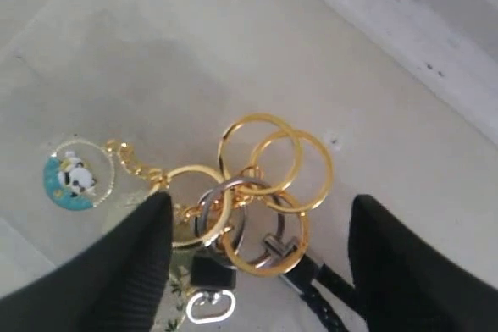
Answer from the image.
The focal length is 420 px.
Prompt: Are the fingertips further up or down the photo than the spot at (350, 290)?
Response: Up.

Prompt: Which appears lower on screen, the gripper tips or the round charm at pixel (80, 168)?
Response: The gripper tips.

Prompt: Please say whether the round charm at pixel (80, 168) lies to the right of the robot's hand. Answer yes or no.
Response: No.

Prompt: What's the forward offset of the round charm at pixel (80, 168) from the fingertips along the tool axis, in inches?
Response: 1.7

